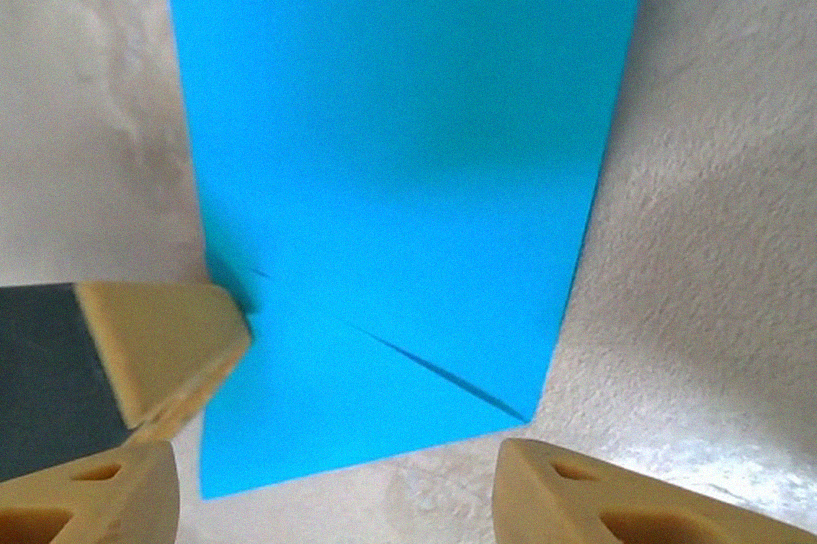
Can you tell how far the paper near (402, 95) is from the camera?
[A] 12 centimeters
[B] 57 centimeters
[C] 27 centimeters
[A] 12 centimeters
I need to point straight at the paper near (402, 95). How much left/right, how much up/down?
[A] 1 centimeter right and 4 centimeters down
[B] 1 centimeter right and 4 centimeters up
[B] 1 centimeter right and 4 centimeters up
